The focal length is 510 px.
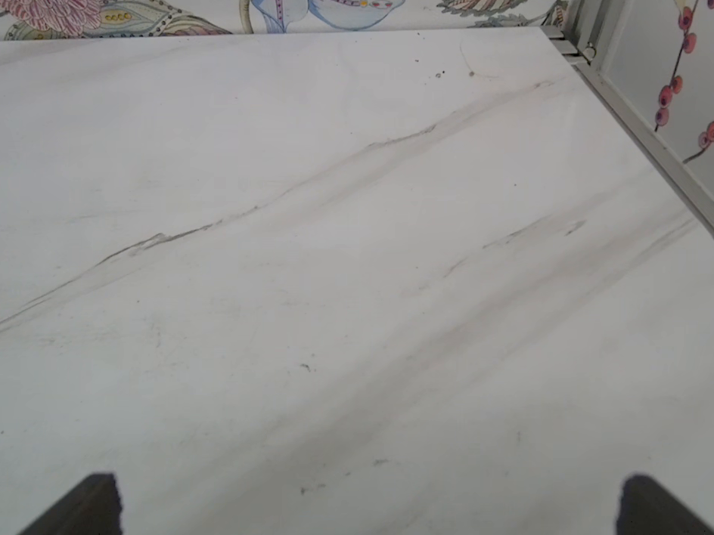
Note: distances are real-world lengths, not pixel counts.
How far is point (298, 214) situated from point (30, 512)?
0.160 metres

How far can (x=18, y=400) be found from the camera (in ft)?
0.661

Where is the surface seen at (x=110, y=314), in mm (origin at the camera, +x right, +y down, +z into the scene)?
(-108, 18, 228)

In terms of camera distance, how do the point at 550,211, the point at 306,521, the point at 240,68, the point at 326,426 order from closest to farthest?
the point at 306,521 < the point at 326,426 < the point at 550,211 < the point at 240,68

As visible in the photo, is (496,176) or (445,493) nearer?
(445,493)

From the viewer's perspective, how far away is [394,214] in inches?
10.82

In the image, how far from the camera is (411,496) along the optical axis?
184 millimetres

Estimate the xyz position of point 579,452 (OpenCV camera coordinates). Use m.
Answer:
(0.084, 0.064, 0.195)

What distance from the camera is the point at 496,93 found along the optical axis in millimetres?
359

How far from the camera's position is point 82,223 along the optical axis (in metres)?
0.263

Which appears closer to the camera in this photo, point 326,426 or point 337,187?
point 326,426

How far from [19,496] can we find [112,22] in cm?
37.6

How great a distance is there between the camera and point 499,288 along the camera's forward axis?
24.4cm

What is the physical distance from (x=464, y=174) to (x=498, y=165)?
0.024 metres

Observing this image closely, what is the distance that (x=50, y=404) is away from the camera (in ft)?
0.661

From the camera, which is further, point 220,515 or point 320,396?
point 320,396

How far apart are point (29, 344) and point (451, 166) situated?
23.0 cm

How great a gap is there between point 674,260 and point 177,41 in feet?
1.225

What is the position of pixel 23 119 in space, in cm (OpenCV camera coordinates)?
(-21.2, -8.9, 32.0)

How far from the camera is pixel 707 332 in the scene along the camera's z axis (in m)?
0.232

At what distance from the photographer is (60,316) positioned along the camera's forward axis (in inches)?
8.93

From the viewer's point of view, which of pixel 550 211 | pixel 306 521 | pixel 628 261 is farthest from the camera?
pixel 550 211

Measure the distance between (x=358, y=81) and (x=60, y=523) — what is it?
32.8 centimetres
